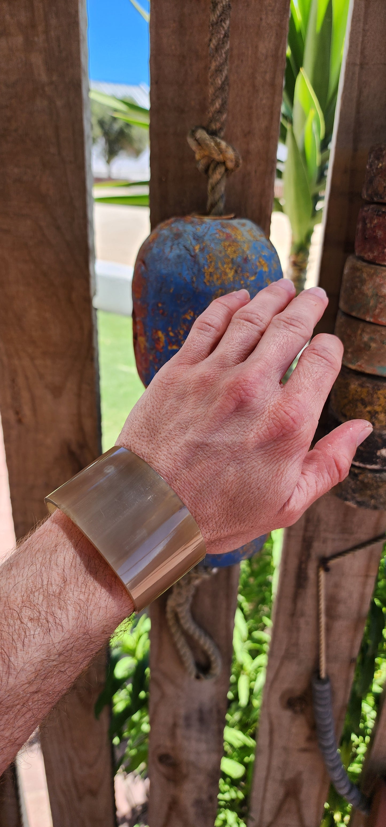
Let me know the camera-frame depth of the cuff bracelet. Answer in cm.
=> 28.4 cm
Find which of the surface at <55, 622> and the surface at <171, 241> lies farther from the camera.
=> The surface at <171, 241>
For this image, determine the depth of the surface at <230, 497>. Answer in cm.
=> 29.2 cm
